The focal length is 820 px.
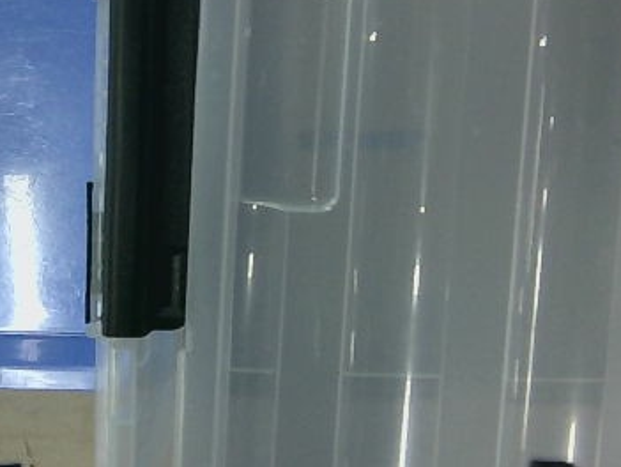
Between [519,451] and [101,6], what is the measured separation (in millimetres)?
220

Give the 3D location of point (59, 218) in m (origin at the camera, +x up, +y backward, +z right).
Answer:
(0.008, -0.453, -0.142)

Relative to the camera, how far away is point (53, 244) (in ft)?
1.492

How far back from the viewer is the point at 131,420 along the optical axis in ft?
0.977

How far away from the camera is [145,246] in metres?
0.290

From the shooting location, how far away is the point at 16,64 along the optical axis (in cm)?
43.7

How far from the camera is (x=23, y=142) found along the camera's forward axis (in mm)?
444

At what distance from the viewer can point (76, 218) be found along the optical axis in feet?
1.489

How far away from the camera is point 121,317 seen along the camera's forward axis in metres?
0.288

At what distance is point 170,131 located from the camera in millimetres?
288

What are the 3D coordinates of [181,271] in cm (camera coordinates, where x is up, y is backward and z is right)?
(-1.4, -29.9, -4.7)

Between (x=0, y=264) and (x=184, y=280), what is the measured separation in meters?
0.202

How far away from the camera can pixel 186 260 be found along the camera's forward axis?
0.982ft

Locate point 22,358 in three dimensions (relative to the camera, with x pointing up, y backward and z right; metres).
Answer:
(-0.070, -0.449, -0.161)

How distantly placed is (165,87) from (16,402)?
0.263 meters
